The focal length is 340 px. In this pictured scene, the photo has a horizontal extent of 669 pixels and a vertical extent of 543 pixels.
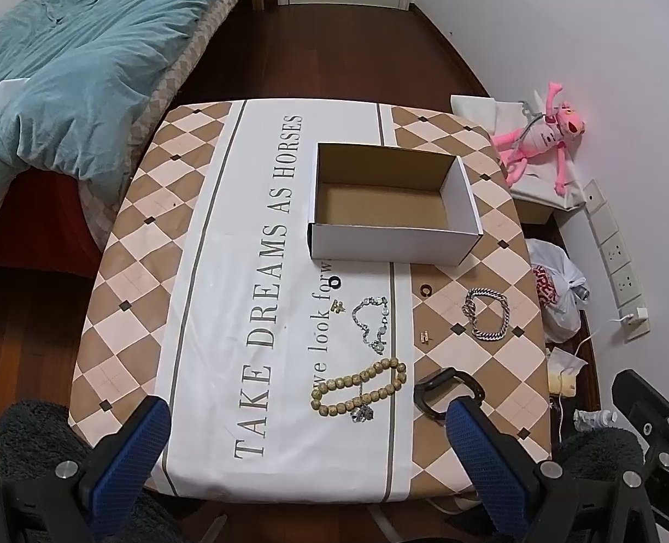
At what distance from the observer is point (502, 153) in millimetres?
858

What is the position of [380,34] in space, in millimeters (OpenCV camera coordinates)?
(297, -1398, 1600)

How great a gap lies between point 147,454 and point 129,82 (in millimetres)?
601

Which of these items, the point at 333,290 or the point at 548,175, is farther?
the point at 548,175

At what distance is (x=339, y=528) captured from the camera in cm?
58.0

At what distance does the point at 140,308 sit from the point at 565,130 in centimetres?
104.1

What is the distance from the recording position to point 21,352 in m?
0.68

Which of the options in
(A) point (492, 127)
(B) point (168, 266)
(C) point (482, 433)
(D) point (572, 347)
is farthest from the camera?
(A) point (492, 127)

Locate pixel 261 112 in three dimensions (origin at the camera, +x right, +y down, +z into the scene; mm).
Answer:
(-113, -262, 497)

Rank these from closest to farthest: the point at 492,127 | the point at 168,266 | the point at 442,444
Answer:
the point at 442,444, the point at 168,266, the point at 492,127

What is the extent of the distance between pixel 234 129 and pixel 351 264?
0.964ft

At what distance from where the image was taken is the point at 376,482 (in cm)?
27.3

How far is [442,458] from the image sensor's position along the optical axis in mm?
286

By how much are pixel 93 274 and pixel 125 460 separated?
69.1 centimetres

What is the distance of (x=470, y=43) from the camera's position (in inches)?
49.45

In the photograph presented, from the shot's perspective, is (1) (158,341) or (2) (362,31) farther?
(2) (362,31)

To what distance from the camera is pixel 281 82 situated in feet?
4.18

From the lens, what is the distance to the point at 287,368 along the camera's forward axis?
320 mm

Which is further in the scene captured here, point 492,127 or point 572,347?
point 492,127

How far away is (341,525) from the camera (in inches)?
23.01

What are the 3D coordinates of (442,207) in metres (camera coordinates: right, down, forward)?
(0.142, -0.085, 0.421)

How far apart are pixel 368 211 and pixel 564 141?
0.80m

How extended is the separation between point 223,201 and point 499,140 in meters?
0.83
